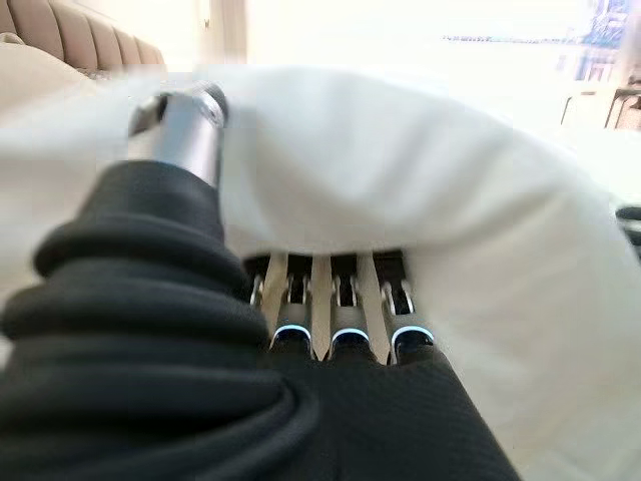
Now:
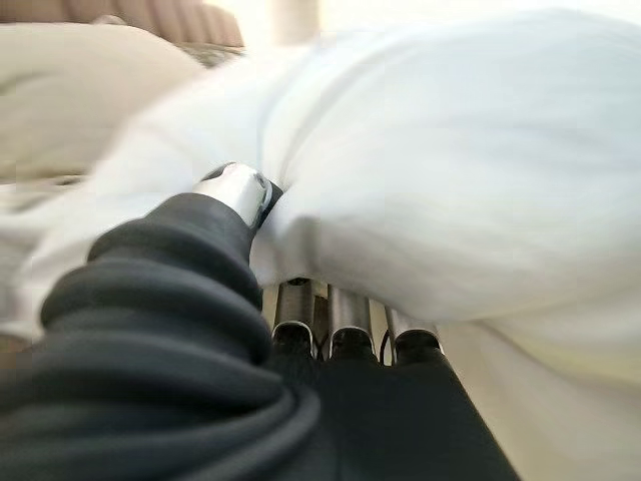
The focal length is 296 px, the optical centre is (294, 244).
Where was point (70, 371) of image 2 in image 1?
on the gripper
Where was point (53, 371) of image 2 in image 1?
on the gripper
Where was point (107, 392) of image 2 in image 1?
on the gripper
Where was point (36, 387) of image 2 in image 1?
on the gripper
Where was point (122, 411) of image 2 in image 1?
on the gripper
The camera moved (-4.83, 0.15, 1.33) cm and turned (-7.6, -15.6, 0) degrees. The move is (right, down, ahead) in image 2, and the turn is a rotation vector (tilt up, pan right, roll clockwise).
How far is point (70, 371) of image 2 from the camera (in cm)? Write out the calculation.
Same point in image 1: it moves with the camera, so can't triangulate
Depth ≈ 4.2 cm
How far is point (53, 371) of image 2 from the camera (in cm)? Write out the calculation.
Same point in image 1: it moves with the camera, so can't triangulate
Depth ≈ 4.2 cm
